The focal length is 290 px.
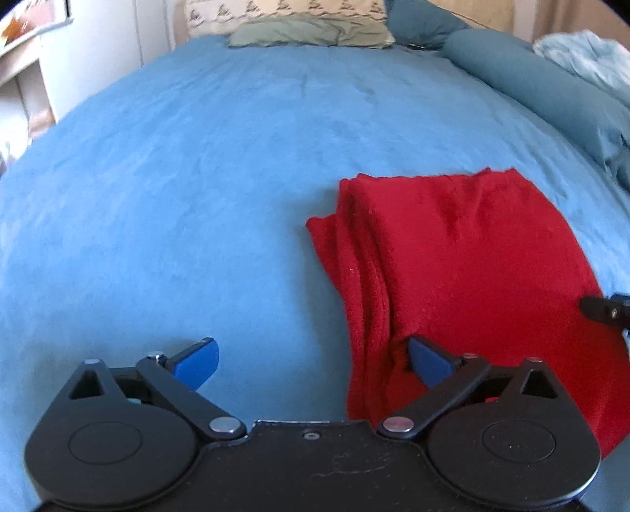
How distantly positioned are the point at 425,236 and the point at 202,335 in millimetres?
139

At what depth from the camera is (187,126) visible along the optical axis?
309mm

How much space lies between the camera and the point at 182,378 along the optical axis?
0.101 metres

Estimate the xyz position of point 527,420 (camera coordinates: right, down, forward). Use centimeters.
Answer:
(5.4, 3.6, 5.2)

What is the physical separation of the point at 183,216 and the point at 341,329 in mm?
141

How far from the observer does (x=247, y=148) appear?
0.262m

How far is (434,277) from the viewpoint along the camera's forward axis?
0.153 meters

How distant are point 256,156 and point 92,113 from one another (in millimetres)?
464

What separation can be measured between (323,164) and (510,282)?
0.590ft

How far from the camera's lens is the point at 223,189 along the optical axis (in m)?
0.219

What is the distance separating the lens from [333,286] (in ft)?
0.540

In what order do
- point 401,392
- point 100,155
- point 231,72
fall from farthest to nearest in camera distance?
point 231,72 > point 100,155 > point 401,392

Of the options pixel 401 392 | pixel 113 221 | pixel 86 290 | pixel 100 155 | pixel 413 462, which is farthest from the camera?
pixel 100 155

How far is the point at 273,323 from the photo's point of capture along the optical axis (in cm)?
14.8

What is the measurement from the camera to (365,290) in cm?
14.8

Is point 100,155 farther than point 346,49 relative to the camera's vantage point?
No

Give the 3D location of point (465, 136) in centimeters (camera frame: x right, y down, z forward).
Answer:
(21.0, -19.0, 32.2)

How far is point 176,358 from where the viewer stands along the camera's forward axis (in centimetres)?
10.2

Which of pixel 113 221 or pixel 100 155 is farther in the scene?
pixel 100 155

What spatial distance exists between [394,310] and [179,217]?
0.534ft

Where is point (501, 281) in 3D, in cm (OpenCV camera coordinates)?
(11.8, 0.3, 15.4)

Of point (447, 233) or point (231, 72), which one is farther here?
point (231, 72)

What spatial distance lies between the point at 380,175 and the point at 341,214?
8.9 cm
